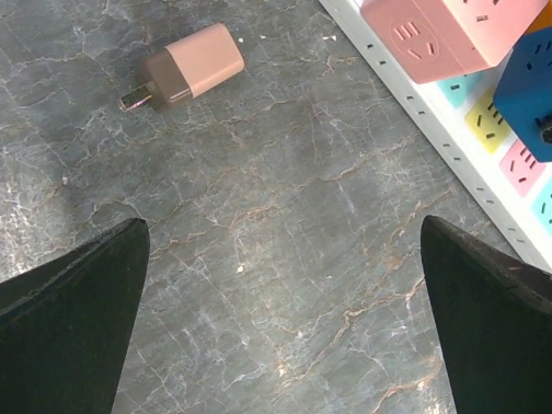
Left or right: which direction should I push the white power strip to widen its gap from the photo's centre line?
Right
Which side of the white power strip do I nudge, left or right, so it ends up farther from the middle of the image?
Left
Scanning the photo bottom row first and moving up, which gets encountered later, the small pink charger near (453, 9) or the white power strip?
The small pink charger
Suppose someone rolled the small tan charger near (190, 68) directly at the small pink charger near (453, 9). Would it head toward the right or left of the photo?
Right
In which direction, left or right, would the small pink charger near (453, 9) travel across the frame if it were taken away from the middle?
Right
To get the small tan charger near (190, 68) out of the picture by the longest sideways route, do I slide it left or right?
Right
